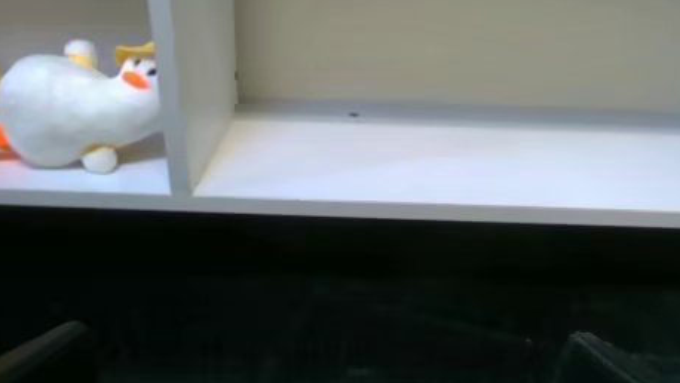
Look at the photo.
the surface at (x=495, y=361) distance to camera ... 31 centimeters
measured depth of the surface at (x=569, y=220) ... 32 centimeters
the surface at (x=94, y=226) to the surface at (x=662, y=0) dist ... 55 centimeters
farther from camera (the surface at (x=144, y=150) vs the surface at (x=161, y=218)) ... the surface at (x=161, y=218)
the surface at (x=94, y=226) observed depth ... 43 centimeters
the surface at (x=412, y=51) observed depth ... 46 centimeters
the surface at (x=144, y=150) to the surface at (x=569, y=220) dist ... 31 centimeters
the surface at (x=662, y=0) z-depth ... 44 centimeters
